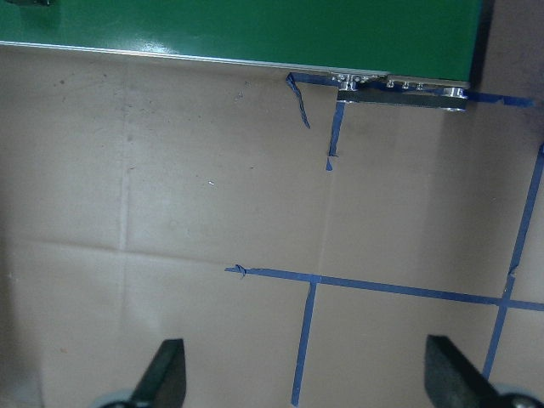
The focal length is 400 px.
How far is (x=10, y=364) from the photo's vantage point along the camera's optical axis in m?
0.550

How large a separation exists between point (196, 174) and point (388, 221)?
0.239m

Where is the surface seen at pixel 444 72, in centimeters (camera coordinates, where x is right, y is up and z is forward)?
(16.3, 12.6, 37.7)

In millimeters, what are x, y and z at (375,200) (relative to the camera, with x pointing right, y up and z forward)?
(122, 5, 476)

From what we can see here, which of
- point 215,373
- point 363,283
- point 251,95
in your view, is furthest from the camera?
point 215,373

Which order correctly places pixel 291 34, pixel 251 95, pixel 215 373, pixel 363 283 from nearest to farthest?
pixel 291 34
pixel 251 95
pixel 363 283
pixel 215 373

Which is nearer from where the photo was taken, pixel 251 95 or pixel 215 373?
pixel 251 95

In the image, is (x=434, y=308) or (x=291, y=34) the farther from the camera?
(x=434, y=308)

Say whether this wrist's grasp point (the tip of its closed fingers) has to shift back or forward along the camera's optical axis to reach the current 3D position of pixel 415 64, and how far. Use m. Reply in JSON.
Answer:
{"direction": "forward", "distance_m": 0.217}

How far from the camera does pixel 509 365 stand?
50.7 centimetres

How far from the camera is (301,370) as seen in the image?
525 mm

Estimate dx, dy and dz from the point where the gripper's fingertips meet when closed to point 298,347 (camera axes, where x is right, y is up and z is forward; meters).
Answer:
(0.021, -0.130, 0.359)

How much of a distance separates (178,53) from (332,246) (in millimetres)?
279

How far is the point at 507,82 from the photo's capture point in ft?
1.447

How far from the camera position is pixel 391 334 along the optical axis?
20.00 inches

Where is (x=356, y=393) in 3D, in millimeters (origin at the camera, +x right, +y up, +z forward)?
(110, -253, 527)

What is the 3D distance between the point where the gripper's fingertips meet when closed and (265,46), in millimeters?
306

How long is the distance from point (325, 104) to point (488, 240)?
256 mm

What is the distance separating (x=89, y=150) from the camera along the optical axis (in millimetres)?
484

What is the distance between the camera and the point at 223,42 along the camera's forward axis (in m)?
0.384

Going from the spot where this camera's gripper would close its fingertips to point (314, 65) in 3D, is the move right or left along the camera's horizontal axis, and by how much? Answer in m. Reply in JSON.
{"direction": "right", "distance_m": 0.028}

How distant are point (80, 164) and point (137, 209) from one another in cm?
8.8

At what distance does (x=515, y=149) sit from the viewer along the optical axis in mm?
455

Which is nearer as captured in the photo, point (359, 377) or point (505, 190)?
point (505, 190)

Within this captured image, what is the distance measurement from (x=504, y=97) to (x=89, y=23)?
0.449 m

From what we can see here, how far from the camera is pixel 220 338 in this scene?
52.3 cm

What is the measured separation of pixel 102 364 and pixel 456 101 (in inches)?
21.45
